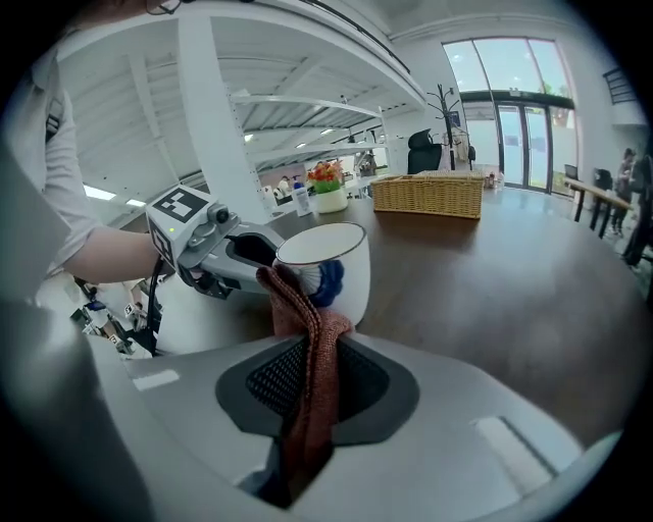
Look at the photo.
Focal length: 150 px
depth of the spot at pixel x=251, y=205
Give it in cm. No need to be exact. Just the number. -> 83
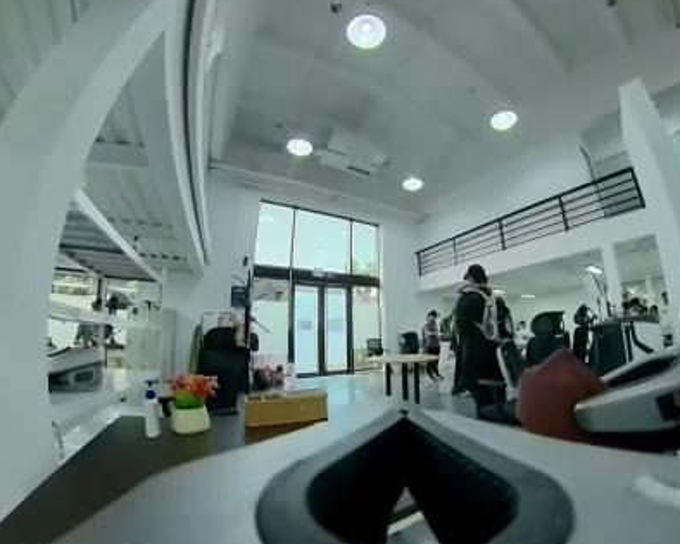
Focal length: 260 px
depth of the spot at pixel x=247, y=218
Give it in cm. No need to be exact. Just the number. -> 600
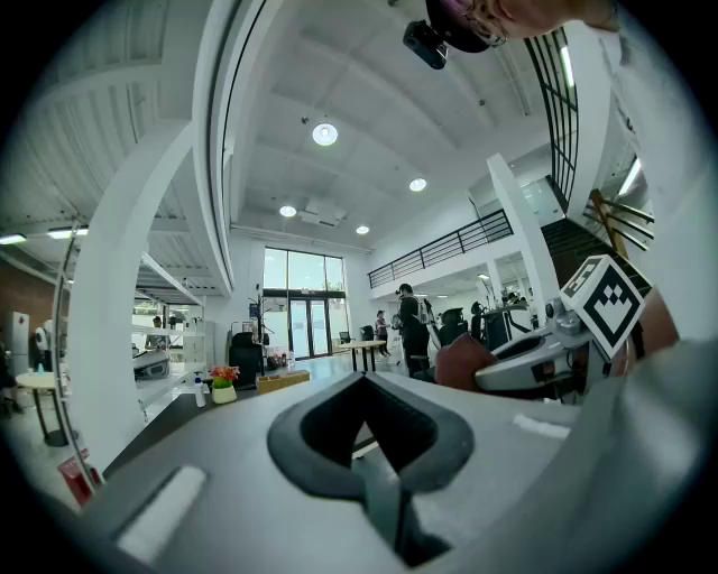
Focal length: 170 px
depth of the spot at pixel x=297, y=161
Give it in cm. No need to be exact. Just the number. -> 380
